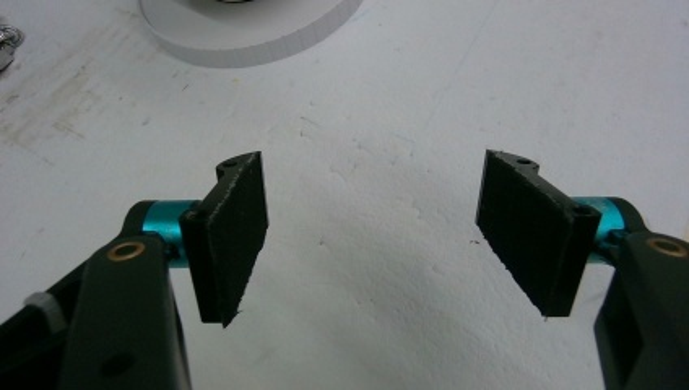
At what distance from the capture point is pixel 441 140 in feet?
0.59

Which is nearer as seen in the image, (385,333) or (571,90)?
(385,333)

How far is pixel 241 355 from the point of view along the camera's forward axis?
0.15m

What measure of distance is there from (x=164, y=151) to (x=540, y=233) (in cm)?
19.4

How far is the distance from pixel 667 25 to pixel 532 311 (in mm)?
181

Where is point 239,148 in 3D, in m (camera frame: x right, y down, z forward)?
(-0.058, -0.025, 0.196)

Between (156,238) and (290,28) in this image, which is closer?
(156,238)

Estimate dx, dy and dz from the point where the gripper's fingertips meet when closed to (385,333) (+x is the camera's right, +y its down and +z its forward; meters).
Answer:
(0.008, 0.051, 0.033)

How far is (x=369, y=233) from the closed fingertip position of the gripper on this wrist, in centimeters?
5.4

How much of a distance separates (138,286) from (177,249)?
0.067ft

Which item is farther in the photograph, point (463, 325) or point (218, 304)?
point (463, 325)

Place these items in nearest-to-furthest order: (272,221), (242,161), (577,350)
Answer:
(242,161)
(577,350)
(272,221)

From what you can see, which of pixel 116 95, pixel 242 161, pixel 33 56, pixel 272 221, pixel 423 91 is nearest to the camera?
pixel 242 161

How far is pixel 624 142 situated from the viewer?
16.7cm

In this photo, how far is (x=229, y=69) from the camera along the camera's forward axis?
22.4 cm

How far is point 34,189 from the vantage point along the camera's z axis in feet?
0.67

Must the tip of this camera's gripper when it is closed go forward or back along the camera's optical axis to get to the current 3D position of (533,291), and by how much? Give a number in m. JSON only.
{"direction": "back", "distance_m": 0.028}

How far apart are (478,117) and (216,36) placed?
16.5cm

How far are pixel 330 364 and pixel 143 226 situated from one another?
96 mm

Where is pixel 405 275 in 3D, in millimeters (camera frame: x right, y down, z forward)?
(27, 35, 154)

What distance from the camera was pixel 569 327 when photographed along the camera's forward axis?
13.7cm

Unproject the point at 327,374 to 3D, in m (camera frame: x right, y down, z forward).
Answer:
(-0.007, 0.072, 0.141)

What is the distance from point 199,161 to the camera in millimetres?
196

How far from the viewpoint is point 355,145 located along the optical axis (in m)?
0.19

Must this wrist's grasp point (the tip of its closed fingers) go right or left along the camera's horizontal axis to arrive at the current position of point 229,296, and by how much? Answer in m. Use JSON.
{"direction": "left", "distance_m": 0.035}

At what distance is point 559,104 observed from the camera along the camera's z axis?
7.13 inches

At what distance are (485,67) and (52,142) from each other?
263mm
